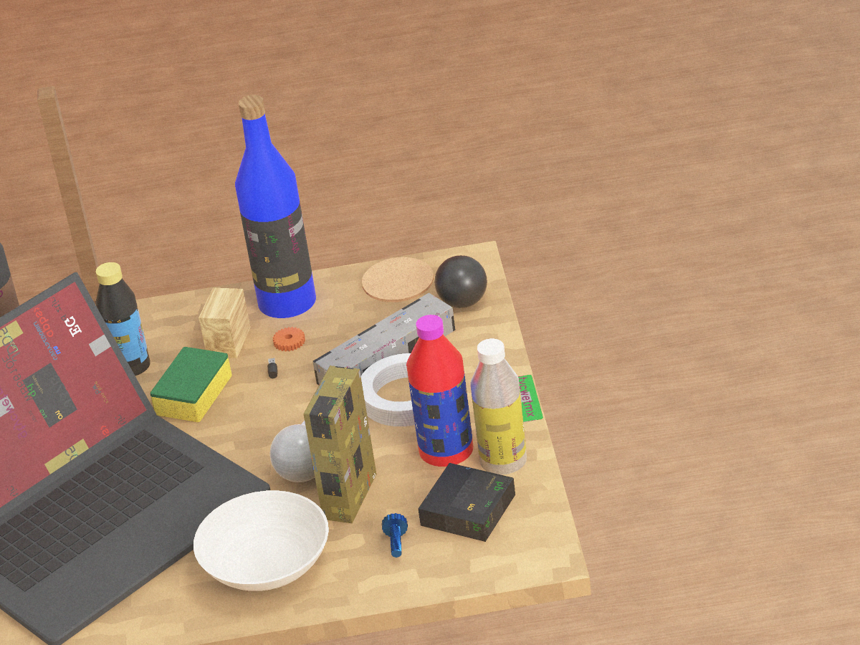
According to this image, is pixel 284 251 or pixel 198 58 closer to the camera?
pixel 284 251

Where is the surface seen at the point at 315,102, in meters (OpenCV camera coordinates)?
(-0.243, -0.469, 4.595)

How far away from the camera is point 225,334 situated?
2.685 metres

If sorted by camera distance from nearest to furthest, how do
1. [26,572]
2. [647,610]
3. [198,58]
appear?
[26,572], [647,610], [198,58]

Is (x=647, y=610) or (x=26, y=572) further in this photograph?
(x=647, y=610)

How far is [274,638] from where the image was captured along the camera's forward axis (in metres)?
2.321

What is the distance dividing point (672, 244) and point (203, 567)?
1.885 meters

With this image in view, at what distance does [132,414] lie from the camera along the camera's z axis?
102.23 inches

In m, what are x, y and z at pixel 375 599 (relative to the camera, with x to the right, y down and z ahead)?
(-0.059, 0.300, 2.335)

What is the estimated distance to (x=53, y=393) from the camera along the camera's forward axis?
2.542 metres

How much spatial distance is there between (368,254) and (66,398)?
63.78 inches

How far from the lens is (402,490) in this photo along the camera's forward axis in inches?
97.32

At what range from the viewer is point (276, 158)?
2.651 metres

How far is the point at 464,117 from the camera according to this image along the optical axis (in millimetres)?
4481

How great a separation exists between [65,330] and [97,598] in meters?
0.356

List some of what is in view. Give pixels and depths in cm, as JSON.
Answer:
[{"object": "bottle", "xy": [438, 396], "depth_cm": 243.4}, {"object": "gear", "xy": [289, 339], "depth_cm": 271.1}]

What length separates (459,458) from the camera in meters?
2.496

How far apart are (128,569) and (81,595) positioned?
0.061m
